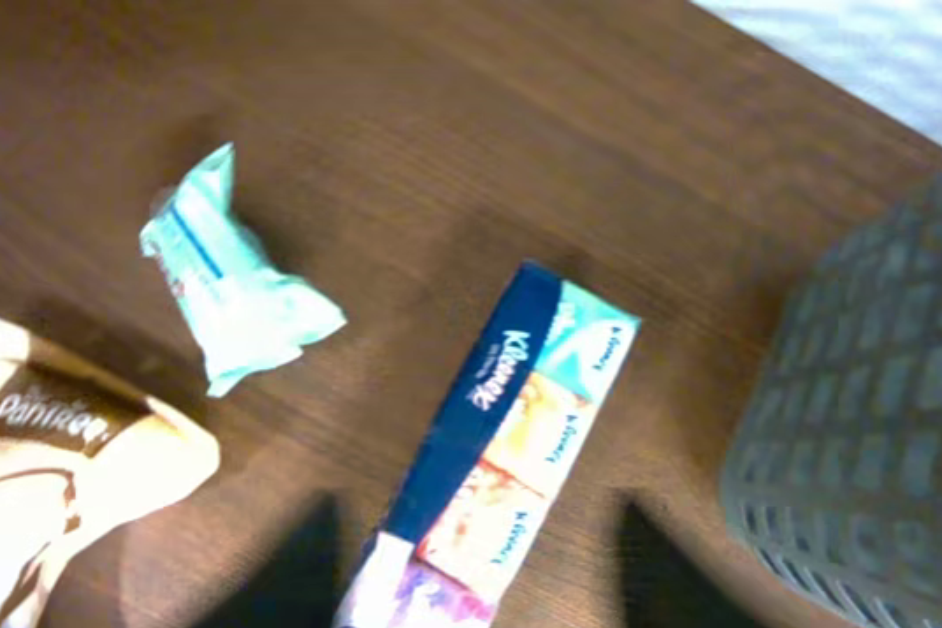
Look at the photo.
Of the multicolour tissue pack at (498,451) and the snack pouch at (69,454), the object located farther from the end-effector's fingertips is the snack pouch.
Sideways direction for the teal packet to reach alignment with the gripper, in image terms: right.
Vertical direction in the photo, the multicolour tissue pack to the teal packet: up.
